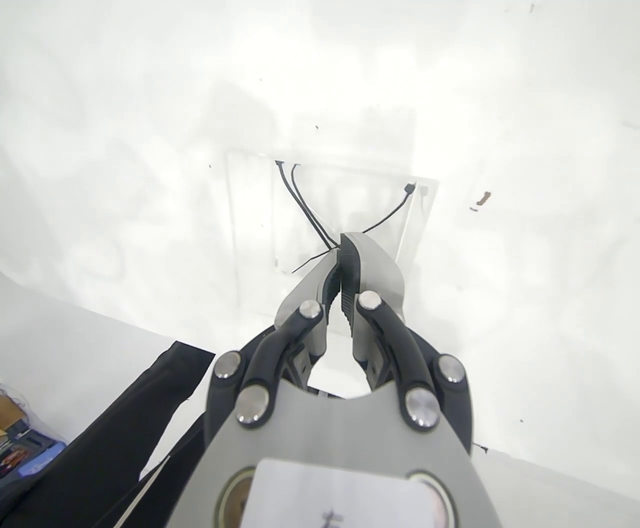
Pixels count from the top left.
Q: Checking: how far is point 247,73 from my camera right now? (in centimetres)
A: 12.0 centimetres
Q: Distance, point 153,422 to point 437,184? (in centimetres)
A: 87.9 centimetres
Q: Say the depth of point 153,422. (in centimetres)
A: 59.1 centimetres
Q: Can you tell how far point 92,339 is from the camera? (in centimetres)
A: 158.4 centimetres
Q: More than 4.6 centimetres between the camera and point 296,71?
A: yes
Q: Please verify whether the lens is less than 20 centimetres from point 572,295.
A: yes
